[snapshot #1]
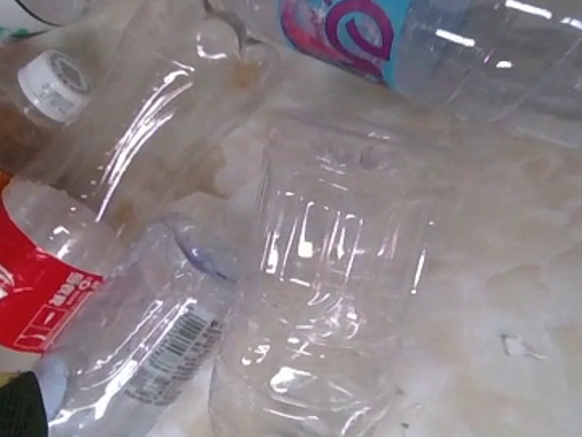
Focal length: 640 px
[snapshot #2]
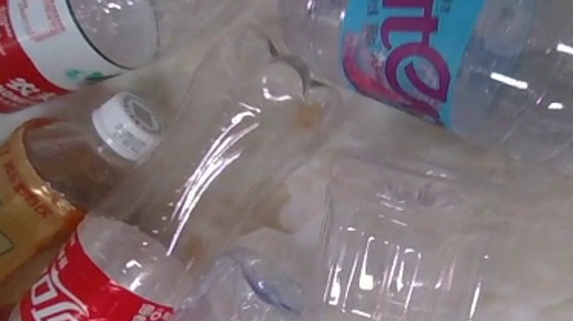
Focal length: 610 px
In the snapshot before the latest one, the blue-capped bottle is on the right.
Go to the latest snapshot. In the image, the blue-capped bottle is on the right.
